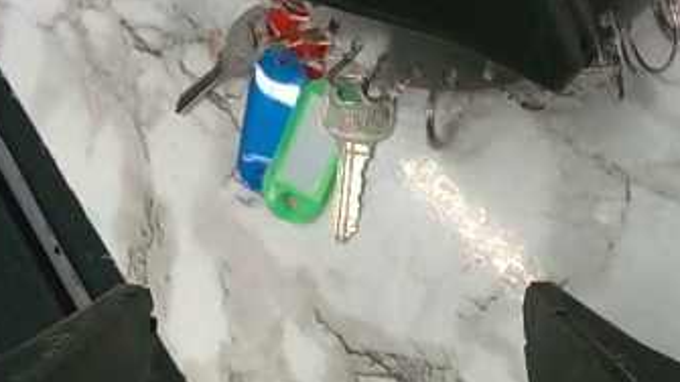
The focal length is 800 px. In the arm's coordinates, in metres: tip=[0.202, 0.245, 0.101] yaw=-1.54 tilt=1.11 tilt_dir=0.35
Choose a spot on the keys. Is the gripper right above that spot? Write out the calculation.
Keys: at (352, 141)
Where the gripper would land: (514, 301)
Gap right in the image ≈ -0.052 m
Gap up in the image ≈ 0.052 m
Image right, in the arm's axes = (cos(yaw), sin(yaw)) = (cos(-1.54), sin(-1.54)) = (0.031, -1.000)
Image up, in the arm's axes = (-sin(yaw), cos(yaw)) = (1.000, 0.031)
Move = gap right * image right + gap up * image up = -0.052 * (0.031, -1.000) + 0.052 * (1.000, 0.031) = (0.050, 0.054) m
New position = tip + move = (0.202, 0.245) + (0.050, 0.054) = (0.252, 0.299) m
Distance to move = sqrt(0.050^2 + 0.054^2) = 0.074 m
Lined up (within 0.02 m)? 0.074 >= 0.02, so no
